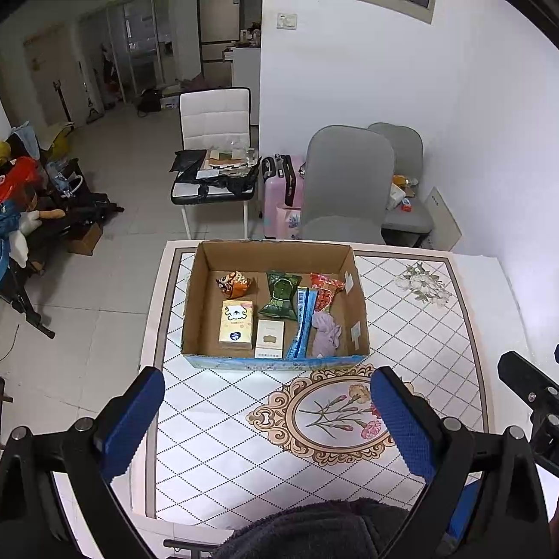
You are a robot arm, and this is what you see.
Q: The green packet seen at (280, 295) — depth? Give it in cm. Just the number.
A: 55.9
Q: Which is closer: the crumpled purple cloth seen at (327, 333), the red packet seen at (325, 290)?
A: crumpled purple cloth
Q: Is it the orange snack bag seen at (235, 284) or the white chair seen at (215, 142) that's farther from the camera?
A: white chair
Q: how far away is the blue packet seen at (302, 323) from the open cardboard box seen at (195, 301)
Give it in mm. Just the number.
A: 222
